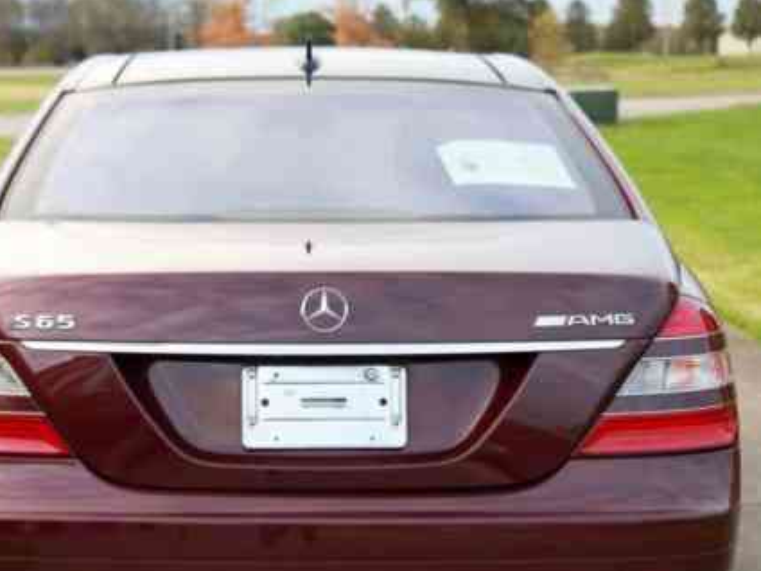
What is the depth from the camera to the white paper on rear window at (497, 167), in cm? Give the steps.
Edges: (440, 161), (568, 165)
Real size across the line of sight: about 30.4 cm
Size in pixels = sqrt((568 - 440)^2 + (165 - 161)^2) = 128 px
Focal length: about 1720 px
Depth = focal length * real size / size in pixels = 1720 * 30.4 / 128 = 408.5 cm
